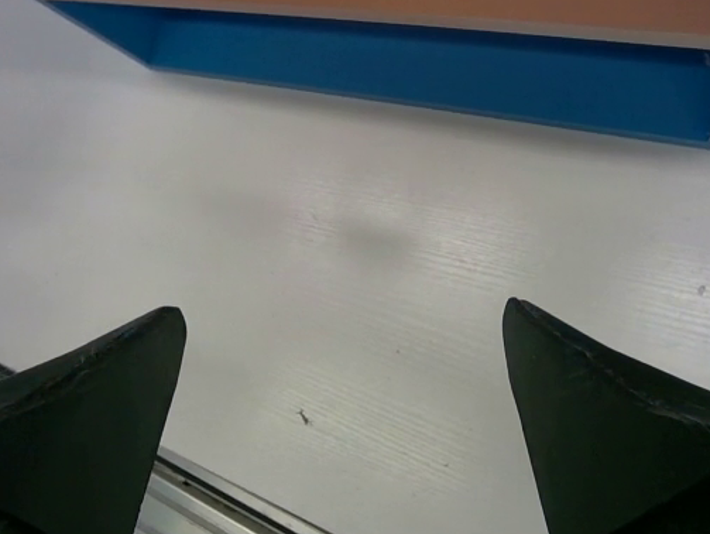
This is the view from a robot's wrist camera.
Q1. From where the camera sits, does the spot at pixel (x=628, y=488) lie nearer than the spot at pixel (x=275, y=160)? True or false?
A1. true

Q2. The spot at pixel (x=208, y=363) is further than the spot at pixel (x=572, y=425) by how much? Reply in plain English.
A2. 376 millimeters.

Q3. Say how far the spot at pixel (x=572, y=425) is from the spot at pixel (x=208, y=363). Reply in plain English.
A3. Roughly 413 millimeters.

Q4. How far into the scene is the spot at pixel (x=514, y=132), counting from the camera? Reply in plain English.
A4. The spot at pixel (x=514, y=132) sits about 397 millimeters away.

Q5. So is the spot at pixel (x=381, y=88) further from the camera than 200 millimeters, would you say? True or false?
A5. true

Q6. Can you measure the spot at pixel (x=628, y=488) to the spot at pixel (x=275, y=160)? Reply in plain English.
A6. approx 427 millimeters

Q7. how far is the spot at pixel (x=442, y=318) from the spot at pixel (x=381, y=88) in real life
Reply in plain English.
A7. I'd say 184 millimeters.

